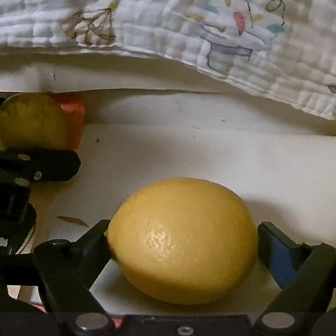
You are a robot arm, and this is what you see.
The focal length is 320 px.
Q: How broad is the yellow lemon @ [186, 240]?
A: About 57mm.
Q: Please report the distance between the lens and the yellow lemon @ [186, 240].
A: About 103mm.
Q: Estimate the distance between the camera and the blotched fruit @ [28, 119].
A: About 170mm.
